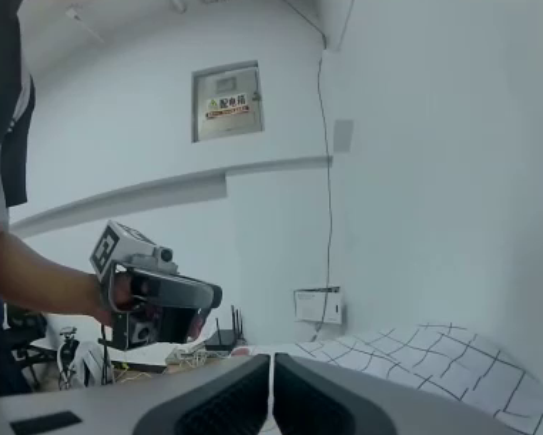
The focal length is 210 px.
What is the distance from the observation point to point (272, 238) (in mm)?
1303

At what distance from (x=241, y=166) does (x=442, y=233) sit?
108.9 centimetres

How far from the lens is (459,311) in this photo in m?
0.40

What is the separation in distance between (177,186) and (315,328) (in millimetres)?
1314

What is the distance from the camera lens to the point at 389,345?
1.341 ft

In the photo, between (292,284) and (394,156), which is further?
(292,284)

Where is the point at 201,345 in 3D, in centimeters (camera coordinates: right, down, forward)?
(-44.3, 78.4, 116.1)

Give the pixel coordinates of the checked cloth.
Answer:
(503,404)

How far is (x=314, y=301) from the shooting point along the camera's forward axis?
1203 mm

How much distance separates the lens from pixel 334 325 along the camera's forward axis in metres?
1.19

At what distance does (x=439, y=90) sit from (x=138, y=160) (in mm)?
1604

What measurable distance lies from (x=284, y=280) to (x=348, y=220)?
0.53 m

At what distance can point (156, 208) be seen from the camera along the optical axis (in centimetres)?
143.0

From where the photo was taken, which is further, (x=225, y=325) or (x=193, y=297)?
(x=225, y=325)

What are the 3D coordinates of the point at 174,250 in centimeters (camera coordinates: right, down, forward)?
(-66.3, 21.1, 139.6)

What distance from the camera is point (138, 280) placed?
0.730ft

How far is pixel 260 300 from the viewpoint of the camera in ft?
4.23

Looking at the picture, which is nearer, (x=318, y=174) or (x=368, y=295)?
(x=368, y=295)
